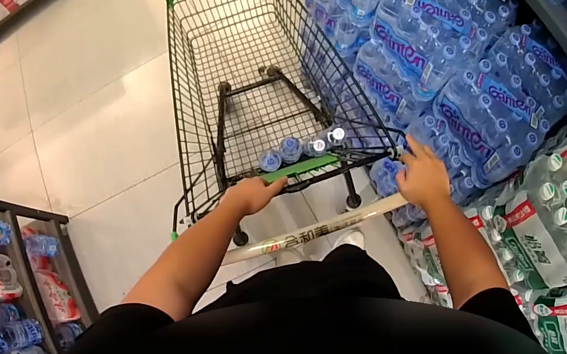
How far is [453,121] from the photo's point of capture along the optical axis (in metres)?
0.841

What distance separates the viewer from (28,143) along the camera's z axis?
174.0 centimetres

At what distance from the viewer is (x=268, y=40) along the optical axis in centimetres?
124.6

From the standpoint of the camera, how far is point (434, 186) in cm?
60.2

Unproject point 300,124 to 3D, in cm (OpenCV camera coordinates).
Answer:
(6.0, -18.2, 124.7)

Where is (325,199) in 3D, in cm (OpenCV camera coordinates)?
(18.5, 10.3, 157.7)

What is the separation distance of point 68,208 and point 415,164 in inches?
66.31

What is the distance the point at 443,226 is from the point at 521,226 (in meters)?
0.327

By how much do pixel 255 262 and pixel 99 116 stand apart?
1.152 metres

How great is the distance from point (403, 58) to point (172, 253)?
0.753 meters

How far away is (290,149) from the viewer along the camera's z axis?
3.489ft

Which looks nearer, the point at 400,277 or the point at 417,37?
the point at 417,37

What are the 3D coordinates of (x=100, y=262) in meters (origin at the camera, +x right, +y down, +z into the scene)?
(-0.888, 0.466, 1.597)

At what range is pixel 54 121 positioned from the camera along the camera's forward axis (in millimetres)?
1794

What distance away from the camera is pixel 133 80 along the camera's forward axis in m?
1.799

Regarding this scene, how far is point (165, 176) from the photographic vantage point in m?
1.702

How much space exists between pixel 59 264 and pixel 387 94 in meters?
1.585

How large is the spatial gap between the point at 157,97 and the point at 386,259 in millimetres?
1411

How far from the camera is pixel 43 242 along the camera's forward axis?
135.4 centimetres
